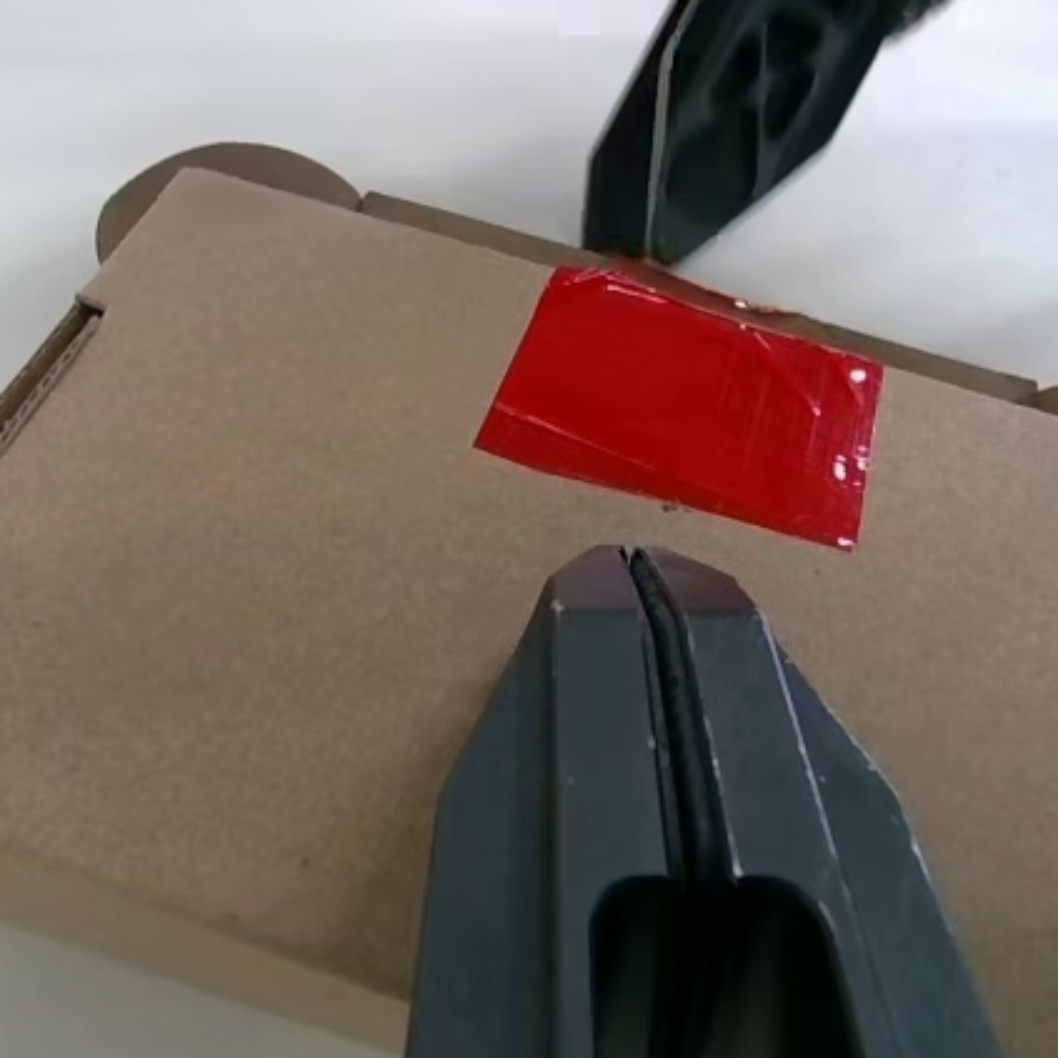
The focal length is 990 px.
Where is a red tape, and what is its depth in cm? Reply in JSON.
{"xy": [684, 403], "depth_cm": 12.0}
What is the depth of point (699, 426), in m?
0.119
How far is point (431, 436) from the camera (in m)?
0.114
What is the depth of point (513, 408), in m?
0.117
